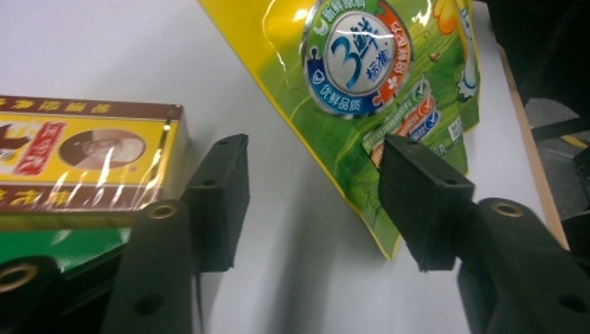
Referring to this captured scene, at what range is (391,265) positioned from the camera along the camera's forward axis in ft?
0.449

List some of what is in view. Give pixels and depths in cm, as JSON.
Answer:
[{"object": "yellow box", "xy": [84, 163], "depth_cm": 12.0}]

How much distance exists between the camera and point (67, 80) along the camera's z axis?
0.182m

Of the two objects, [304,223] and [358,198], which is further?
[304,223]

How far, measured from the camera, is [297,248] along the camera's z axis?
13.5cm

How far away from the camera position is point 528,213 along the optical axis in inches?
2.71

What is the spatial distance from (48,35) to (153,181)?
0.172 m

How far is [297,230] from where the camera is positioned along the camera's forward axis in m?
0.141

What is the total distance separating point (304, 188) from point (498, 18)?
0.983 feet

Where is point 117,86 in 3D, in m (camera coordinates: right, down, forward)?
(-0.109, -0.049, 0.183)

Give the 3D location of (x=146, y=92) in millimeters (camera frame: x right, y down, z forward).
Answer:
(-90, -46, 183)

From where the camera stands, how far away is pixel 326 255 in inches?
5.32

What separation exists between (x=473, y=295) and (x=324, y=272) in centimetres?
7.0

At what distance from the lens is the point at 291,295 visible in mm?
123

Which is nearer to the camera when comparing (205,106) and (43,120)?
(43,120)

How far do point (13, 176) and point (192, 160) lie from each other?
6.9 cm

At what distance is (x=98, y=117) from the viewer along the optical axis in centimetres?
13.5

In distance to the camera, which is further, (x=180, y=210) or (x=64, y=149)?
(x=64, y=149)
